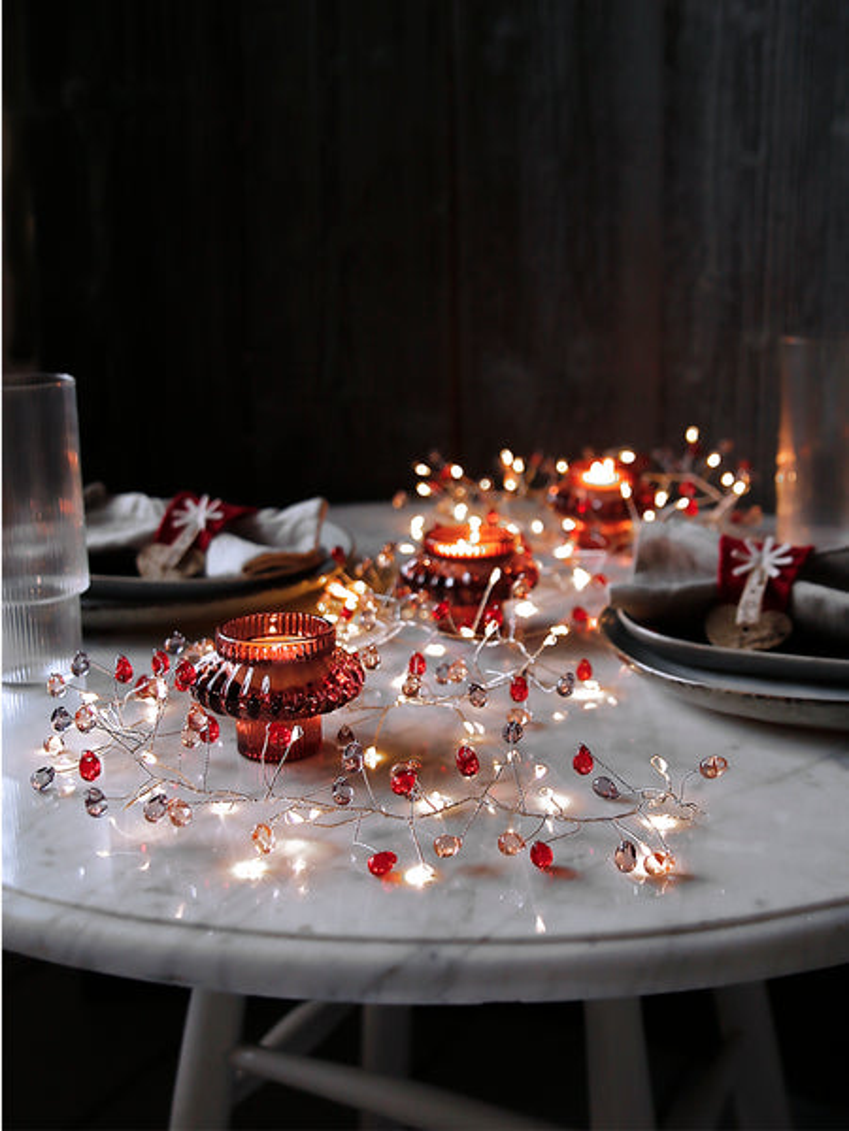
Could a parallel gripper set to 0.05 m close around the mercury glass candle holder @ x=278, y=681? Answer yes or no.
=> no
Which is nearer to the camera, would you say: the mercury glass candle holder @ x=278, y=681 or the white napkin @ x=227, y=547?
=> the mercury glass candle holder
